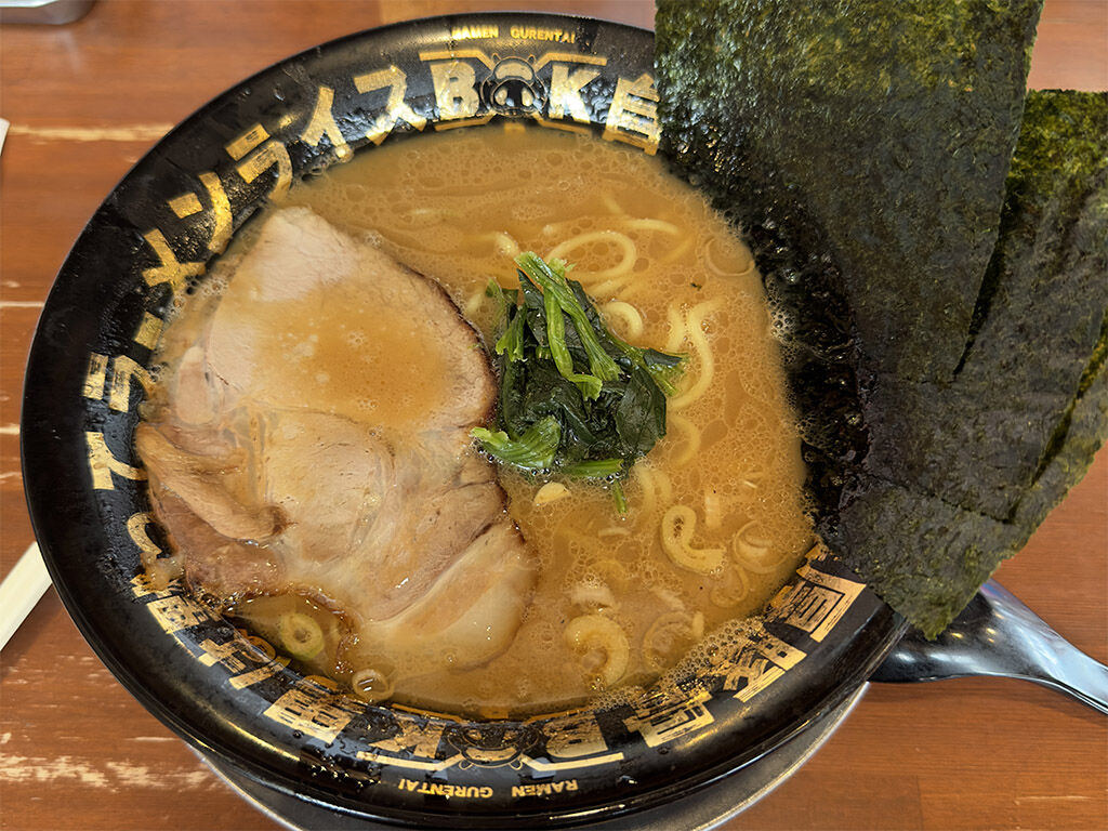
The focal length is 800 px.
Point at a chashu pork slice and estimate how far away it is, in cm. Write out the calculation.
Pixel: (342, 451)
Edge pixels: (242, 255), (452, 663)
Apparent size = sqrt((452 - 242)^2 + (663 - 255)^2) = 459 px
True size ≈ 11.4 cm
Distance from the camera = focal length * true size / apparent size = 800 * 11.4 / 459 = 19.9 cm
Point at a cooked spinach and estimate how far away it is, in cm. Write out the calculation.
Pixel: (570, 382)
Edge pixels: (515, 261), (624, 509)
Apparent size = sqrt((624 - 515)^2 + (509 - 261)^2) = 271 px
True size ≈ 7.0 cm
Distance from the camera = focal length * true size / apparent size = 800 * 7.0 / 271 = 20.7 cm
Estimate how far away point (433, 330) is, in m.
0.210
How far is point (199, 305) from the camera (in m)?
0.208
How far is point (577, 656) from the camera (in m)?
0.193
